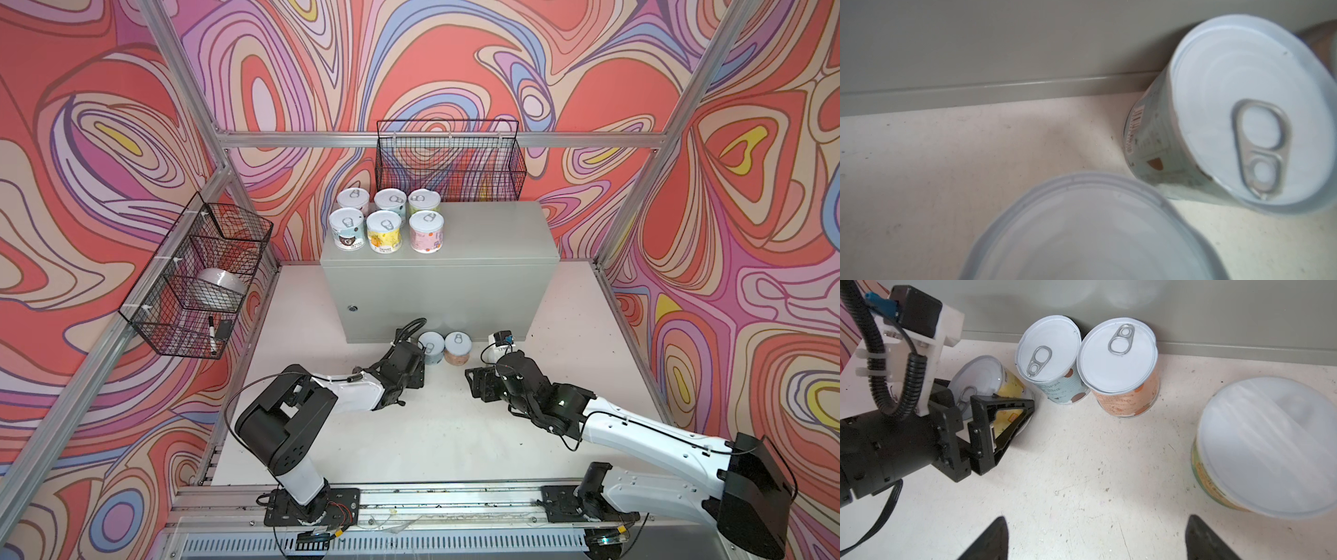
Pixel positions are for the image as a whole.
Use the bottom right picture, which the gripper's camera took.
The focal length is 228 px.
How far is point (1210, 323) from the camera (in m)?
0.202
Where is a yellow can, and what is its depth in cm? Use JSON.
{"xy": [988, 373], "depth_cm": 24.3}
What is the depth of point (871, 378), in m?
0.162
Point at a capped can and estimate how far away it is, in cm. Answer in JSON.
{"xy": [1274, 449], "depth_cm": 12.6}
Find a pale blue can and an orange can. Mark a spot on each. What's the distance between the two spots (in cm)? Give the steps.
Pale blue can: pixel (1049, 357), depth ≈ 23.1 cm
Orange can: pixel (1118, 361), depth ≈ 20.6 cm
Difference across the image ≈ 6.8 cm
Depth difference = 23.1 - 20.6 = 2.5 cm
Total distance = √(difference across the image² + depth difference²) = √(6.8² + 2.5²) = 7.2 cm
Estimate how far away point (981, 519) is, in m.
0.260
